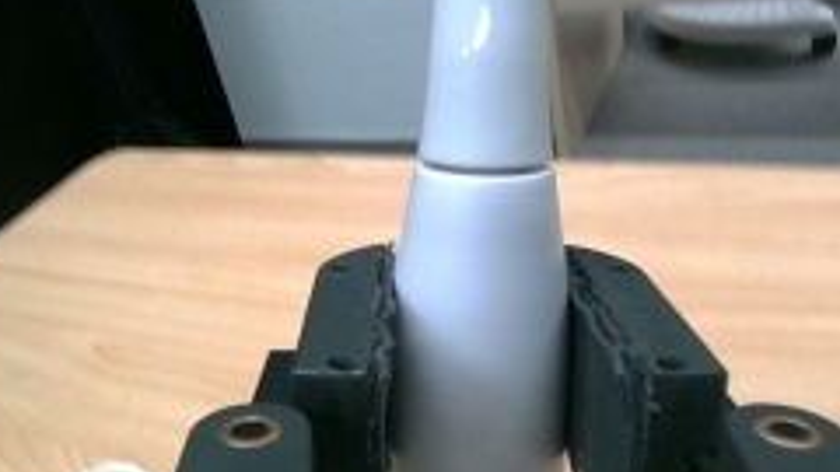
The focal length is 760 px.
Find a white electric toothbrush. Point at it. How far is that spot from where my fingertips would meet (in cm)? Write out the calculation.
Where the fingertips would meet: at (468, 306), depth ≈ 11.2 cm
White electric toothbrush: at (477, 270), depth ≈ 8.8 cm
Forward = object depth − fingertip depth = 8.8 − 11.2 = -2.4 cm
Right of the fingertips ≈ -0.1 cm
Down from the fingertips ≈ -0.5 cm
Straight-line distance = √(forward² + right² + down²) = √((-2.4)² + (-0.1)² + (-0.5)²) = 2.5 cm
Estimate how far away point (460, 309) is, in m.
0.088
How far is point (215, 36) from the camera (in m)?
1.557
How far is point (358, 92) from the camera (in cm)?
151.1
